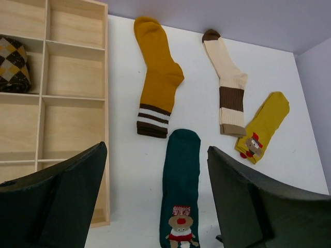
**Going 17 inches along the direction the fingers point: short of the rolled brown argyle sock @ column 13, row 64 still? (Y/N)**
N

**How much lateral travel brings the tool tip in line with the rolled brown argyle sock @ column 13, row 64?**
Left: 24 centimeters

